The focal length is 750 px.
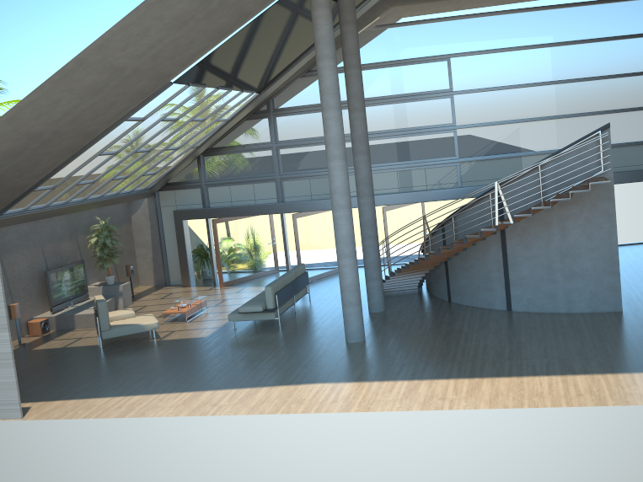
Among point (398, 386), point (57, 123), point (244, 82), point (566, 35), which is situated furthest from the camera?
point (566, 35)

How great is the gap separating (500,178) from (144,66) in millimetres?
10241

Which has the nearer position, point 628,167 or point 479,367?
point 479,367

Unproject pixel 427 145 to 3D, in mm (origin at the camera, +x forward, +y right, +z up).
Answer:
(19621, 2816, 2536)

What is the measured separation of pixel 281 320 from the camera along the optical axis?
54.8 feet

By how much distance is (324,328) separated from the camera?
51.1ft

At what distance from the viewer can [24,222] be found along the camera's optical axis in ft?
55.6

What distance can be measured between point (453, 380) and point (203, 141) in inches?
449

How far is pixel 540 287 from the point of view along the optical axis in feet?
48.2

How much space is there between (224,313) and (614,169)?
1065 cm

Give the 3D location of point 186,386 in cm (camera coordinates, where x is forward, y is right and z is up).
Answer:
(1276, -225, -242)

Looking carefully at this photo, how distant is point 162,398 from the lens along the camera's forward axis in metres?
12.3

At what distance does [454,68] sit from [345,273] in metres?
7.85

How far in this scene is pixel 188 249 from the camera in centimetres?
2221

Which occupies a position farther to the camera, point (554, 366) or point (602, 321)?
point (602, 321)

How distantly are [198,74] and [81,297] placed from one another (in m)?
7.75

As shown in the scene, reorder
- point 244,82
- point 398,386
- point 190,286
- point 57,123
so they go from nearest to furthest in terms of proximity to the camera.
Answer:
1. point 398,386
2. point 57,123
3. point 244,82
4. point 190,286

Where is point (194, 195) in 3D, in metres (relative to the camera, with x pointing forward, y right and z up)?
(22.03, -3.70, 1.35)

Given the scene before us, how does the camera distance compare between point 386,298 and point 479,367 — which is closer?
point 479,367

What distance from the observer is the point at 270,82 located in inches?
738

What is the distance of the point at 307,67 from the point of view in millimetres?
19840

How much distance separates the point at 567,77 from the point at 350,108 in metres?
6.63

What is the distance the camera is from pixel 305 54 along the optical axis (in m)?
18.2
